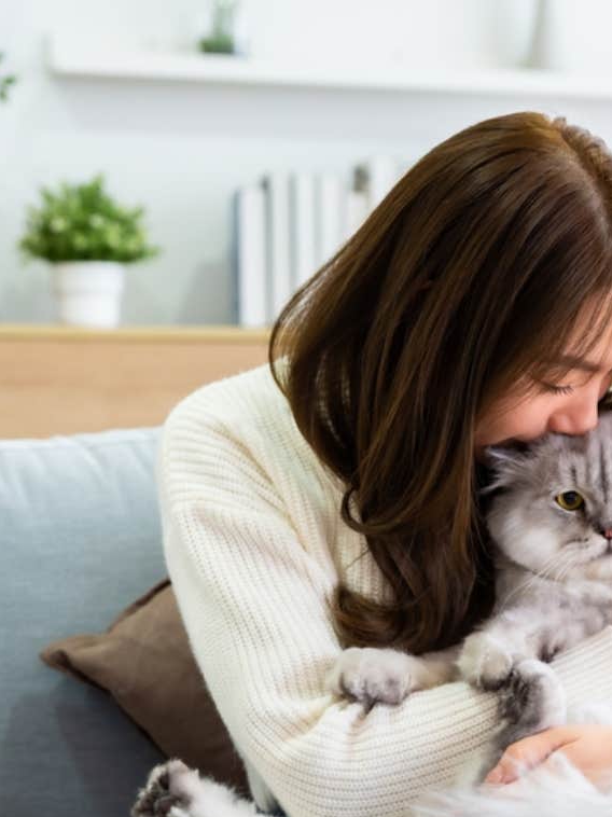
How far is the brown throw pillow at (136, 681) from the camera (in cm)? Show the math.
Opposite edges: (161, 582), (245, 793)
Real size ≈ 27.5 cm
Size in the image = √((245 - 161)² + (793 - 582)²) = 227 px
Focal length ≈ 1270 px
Distance from the camera = focal length · real size / size in the image = 1270 · 27.5 / 227 = 153.9 cm
